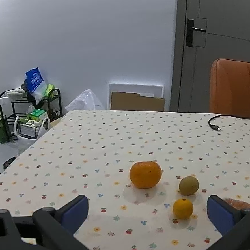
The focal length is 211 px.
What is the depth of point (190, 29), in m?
1.458
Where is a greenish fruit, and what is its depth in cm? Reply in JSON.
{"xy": [188, 184], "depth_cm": 27.7}
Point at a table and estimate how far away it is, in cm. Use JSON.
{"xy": [94, 140], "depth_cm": 41.2}
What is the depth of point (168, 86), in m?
1.712
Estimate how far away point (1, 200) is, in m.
0.242
